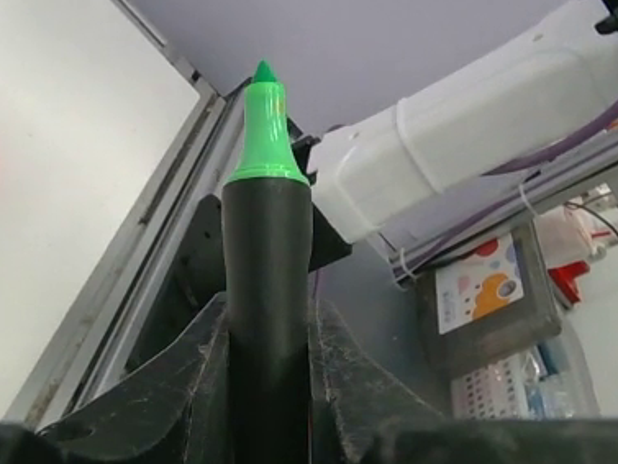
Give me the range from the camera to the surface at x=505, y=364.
Looks like 71.3 centimetres.

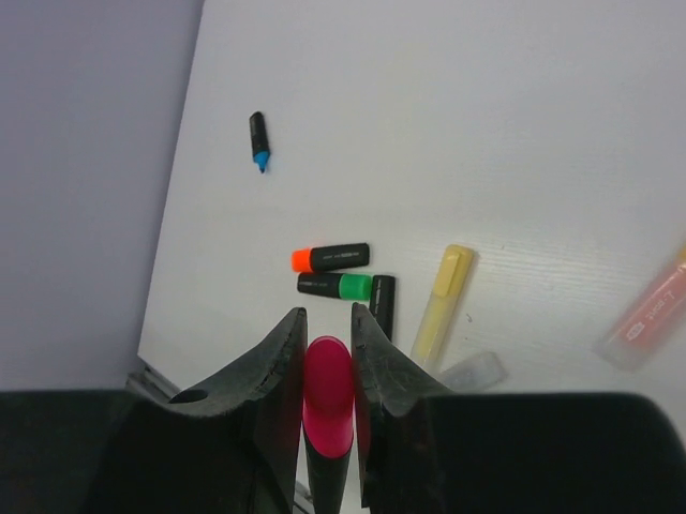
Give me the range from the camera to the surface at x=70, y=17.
Looks like 65.9 centimetres.

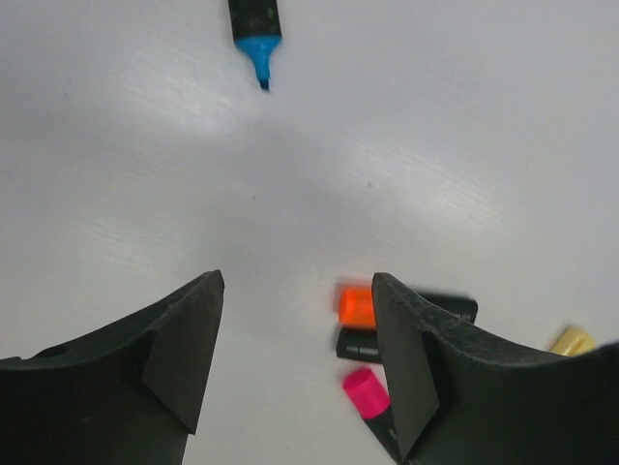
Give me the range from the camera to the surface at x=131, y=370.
Looks like 7.7 centimetres.

